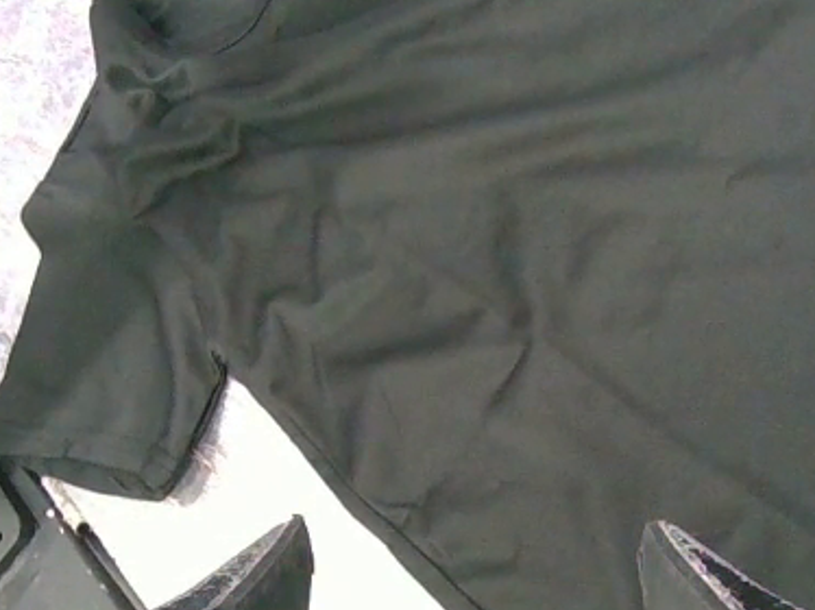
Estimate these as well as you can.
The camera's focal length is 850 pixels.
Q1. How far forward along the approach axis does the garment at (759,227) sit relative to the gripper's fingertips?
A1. 17.1 cm

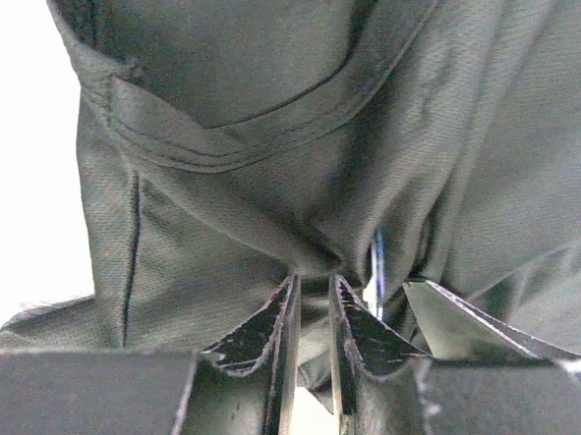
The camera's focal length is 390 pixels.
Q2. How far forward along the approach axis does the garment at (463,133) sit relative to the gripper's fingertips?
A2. 4.1 cm

